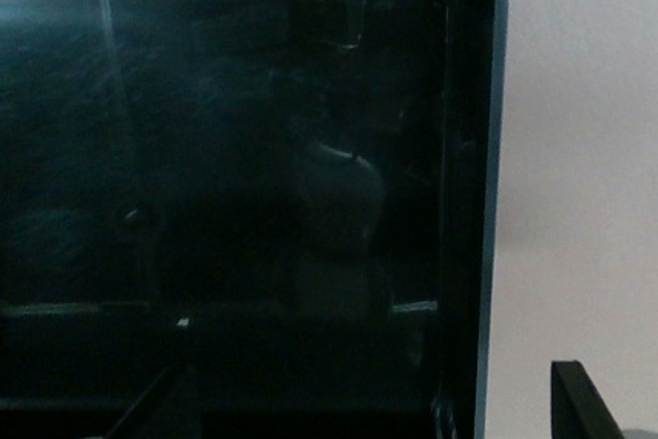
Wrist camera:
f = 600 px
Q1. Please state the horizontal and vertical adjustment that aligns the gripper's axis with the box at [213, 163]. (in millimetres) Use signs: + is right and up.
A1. -82, 42

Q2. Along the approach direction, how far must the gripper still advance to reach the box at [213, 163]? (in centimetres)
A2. 12.2

